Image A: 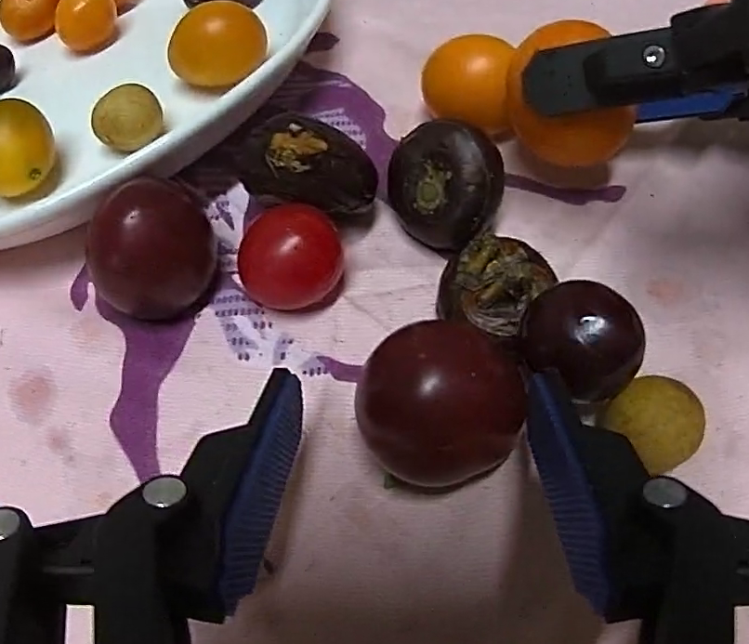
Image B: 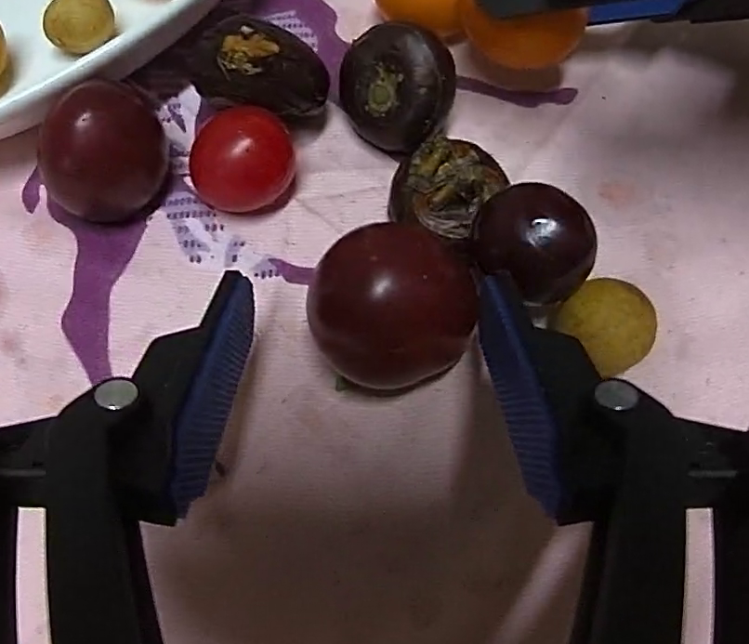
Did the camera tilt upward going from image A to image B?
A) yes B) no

B) no

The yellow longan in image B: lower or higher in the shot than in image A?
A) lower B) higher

B) higher

